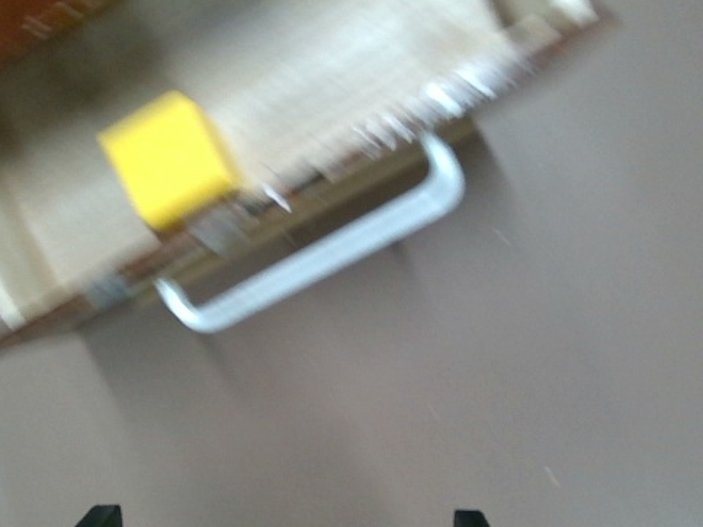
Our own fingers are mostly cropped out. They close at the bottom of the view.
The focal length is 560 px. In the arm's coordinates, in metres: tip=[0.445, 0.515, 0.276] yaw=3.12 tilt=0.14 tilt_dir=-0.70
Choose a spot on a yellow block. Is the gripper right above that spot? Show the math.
Yellow block: pixel (167, 153)
Going straight down, the gripper lands at: (353, 385)
Gap right in the picture ≈ -0.077 m
Gap up in the picture ≈ 0.138 m
Picture right, in the arm's axes = (cos(yaw), sin(yaw)) = (cos(3.12), sin(3.12)) = (-1.000, 0.022)
Picture up, in the arm's axes = (-sin(yaw), cos(yaw)) = (-0.022, -1.000)
Move = gap right · picture right + gap up · picture up = -0.077 · (-1.000, 0.022) + 0.138 · (-0.022, -1.000) = (0.074, -0.140) m
Target = tip + move = (0.445, 0.515) + (0.074, -0.140) = (0.519, 0.375) m
Distance to move = √(0.074² + (-0.140)²) = 0.158 m
Lined up (within 0.02 m)? 0.158 ≥ 0.02, so no
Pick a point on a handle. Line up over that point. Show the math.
Handle: pixel (435, 196)
Going straight down, the gripper lands at: (353, 385)
Gap right in the picture ≈ 0.053 m
Gap up in the picture ≈ 0.118 m
Picture right, in the arm's axes = (cos(yaw), sin(yaw)) = (cos(3.12), sin(3.12)) = (-1.000, 0.022)
Picture up, in the arm's axes = (-sin(yaw), cos(yaw)) = (-0.022, -1.000)
Move = gap right · picture right + gap up · picture up = 0.053 · (-1.000, 0.022) + 0.118 · (-0.022, -1.000) = (-0.056, -0.117) m
Target = tip + move = (0.445, 0.515) + (-0.056, -0.117) = (0.389, 0.398) m
Distance to move = √((-0.056)² + (-0.117)²) = 0.130 m
Lined up to begin with (within 0.02 m)? 0.130 ≥ 0.02, so no
